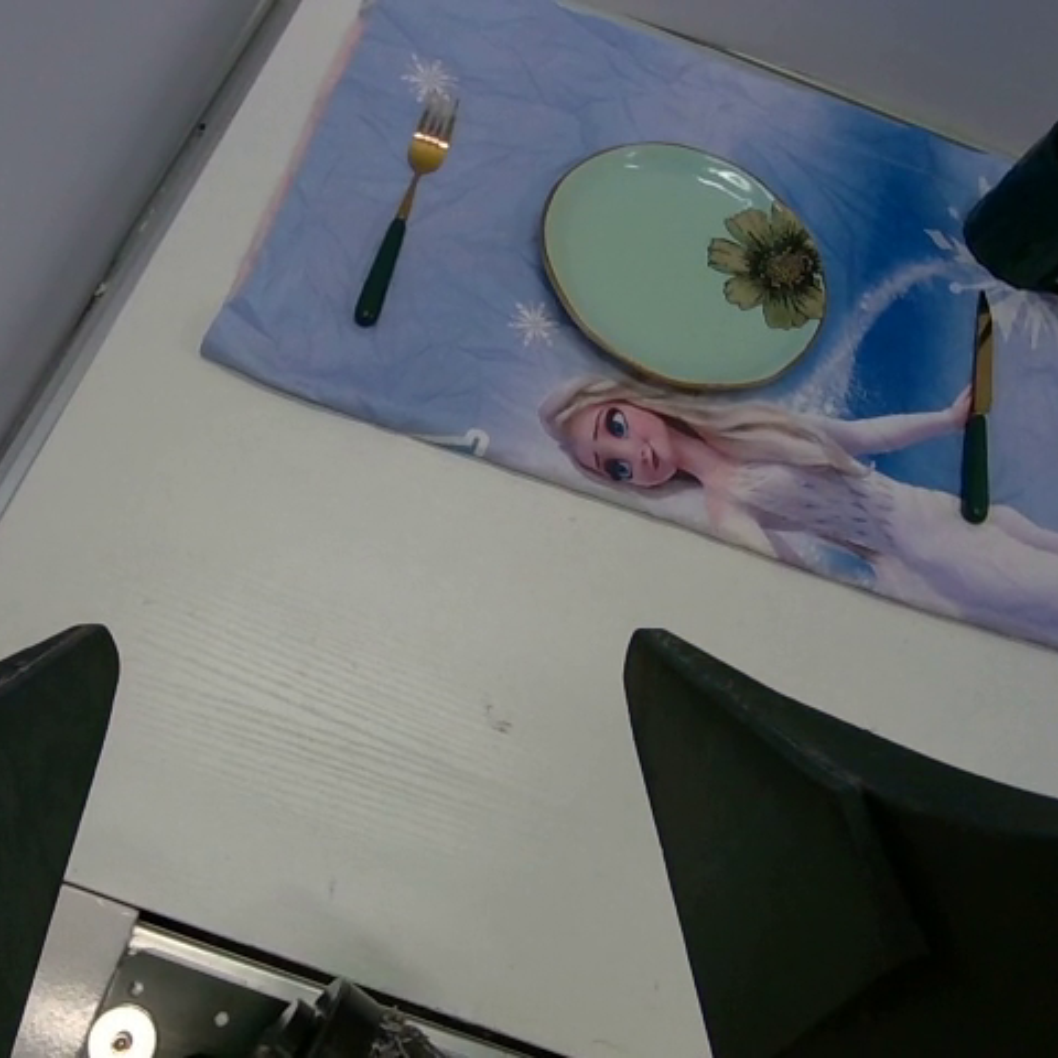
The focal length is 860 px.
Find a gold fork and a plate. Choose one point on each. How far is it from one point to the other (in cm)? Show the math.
Gold fork: pixel (428, 144), depth ~ 58.6 cm
Plate: pixel (679, 263), depth ~ 58.1 cm
Gap in the image plane ~ 18.9 cm
Depth gap = 58.6 - 58.1 = 0.5 cm
Straight-line distance = sqrt(gap in the image plane**2 + depth gap**2) = sqrt(18.9**2 + 0.5**2) = 18.9 cm
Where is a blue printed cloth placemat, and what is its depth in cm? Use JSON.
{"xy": [840, 452], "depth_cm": 54.8}
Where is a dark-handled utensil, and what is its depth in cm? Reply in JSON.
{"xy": [977, 446], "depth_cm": 56.3}
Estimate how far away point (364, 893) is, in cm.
41.3
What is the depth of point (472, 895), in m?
0.419
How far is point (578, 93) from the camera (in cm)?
62.8
